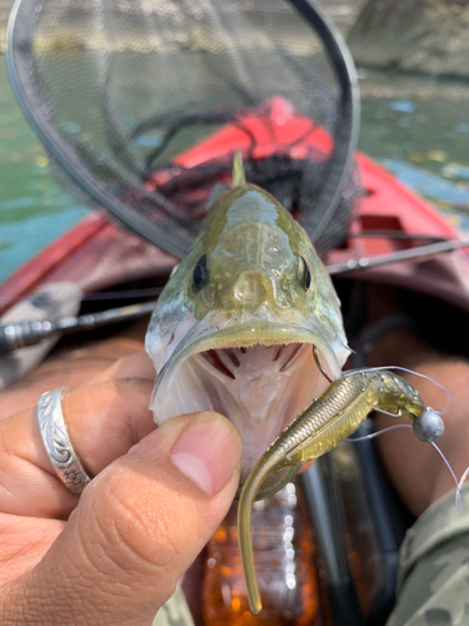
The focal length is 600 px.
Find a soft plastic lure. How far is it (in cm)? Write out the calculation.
Location: (318, 442)
Edge pixels: (238, 530), (385, 372)
Span in pixels = √((385 - 238)² + (530 - 372)²) = 216 px
Actual span ≈ 4.2 cm
Distance = focal length · actual span / span in pixels = 600 · 4.2 / 216 = 11.7 cm
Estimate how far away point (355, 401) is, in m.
0.120
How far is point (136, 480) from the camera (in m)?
0.123
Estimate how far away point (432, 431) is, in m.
0.130
